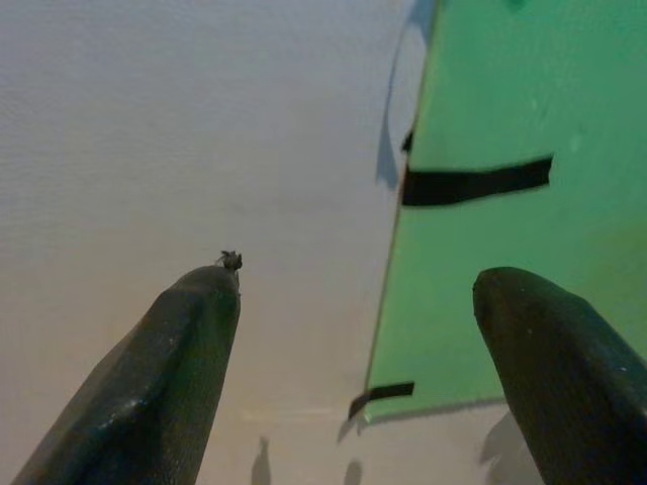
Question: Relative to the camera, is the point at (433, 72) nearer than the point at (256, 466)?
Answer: Yes.

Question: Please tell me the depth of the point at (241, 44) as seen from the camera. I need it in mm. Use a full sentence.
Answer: The z-distance from the camera to the point at (241, 44) is 142 mm.

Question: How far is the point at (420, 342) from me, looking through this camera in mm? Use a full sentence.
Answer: Relative to the camera, the point at (420, 342) sits at a depth of 249 mm.

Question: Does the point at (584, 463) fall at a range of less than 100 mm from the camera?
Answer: Yes.

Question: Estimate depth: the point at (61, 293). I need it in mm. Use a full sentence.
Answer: The point at (61, 293) sits 190 mm from the camera.

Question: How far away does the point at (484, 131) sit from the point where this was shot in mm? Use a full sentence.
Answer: The distance between the lens and the point at (484, 131) is 170 mm.

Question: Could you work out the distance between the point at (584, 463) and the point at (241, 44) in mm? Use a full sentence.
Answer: The point at (241, 44) lies at a distance from the point at (584, 463) of about 146 mm.

